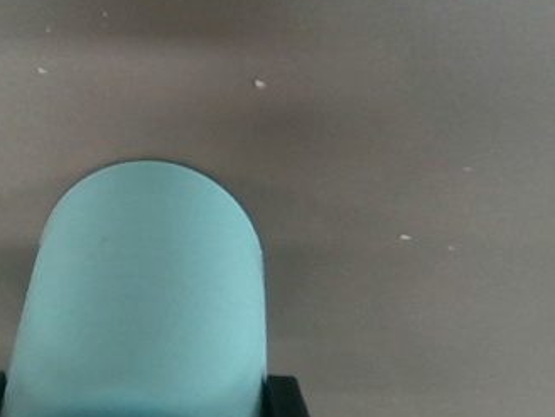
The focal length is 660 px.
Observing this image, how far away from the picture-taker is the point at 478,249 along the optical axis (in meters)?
0.208

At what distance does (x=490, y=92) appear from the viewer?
0.606ft

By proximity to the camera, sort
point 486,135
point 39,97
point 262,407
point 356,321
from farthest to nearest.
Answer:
point 356,321 → point 486,135 → point 39,97 → point 262,407

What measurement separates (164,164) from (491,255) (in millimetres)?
103

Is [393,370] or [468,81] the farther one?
[393,370]

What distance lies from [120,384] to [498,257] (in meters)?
0.131

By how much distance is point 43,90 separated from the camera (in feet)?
0.553

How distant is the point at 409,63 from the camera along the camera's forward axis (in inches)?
7.01

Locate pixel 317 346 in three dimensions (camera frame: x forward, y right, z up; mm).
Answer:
(219, 12, -45)

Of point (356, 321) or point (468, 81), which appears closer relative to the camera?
point (468, 81)

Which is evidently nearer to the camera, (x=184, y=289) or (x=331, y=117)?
(x=184, y=289)

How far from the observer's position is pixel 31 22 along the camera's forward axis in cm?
16.0

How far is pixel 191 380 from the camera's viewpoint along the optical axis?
0.128m

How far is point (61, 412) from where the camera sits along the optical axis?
0.389ft

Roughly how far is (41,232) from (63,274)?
0.042 meters

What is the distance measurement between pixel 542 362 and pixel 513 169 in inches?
2.88

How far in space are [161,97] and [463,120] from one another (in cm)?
8.3

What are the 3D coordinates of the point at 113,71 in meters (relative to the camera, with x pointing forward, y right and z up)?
(0.169, -0.044, 0.037)

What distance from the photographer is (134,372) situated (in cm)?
12.4

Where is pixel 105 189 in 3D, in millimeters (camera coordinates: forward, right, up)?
(173, -47, 5)

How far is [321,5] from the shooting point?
6.61 inches

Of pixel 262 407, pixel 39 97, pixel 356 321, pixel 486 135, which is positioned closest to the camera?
pixel 262 407

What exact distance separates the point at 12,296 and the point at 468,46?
0.151m
